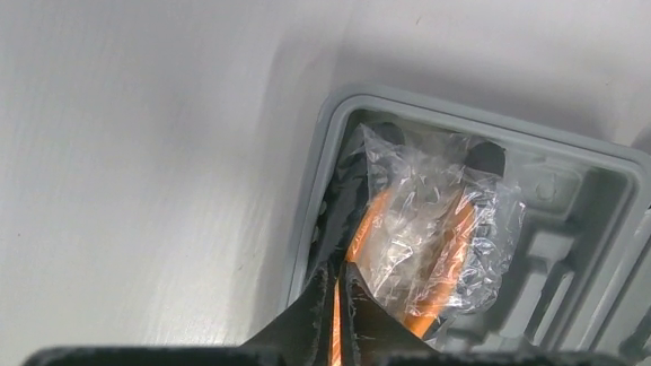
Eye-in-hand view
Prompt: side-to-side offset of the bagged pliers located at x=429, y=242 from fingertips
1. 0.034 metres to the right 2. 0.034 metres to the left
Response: 1

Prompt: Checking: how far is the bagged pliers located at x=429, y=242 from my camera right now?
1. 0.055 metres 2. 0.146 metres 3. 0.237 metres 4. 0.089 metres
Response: 2

